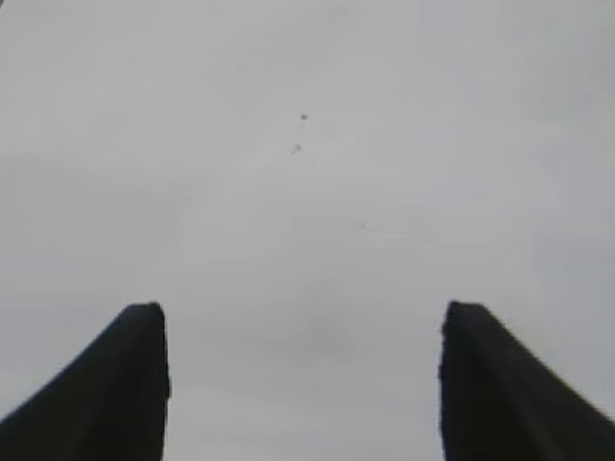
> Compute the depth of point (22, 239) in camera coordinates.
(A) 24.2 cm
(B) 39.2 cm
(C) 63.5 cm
(B)
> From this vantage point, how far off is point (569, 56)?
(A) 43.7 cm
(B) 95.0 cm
(A)
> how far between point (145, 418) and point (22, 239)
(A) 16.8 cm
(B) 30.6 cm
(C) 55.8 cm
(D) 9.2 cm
(B)
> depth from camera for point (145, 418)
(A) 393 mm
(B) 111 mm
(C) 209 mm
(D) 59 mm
(B)
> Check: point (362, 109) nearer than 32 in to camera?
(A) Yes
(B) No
(A)
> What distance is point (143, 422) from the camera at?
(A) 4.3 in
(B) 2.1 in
(A)
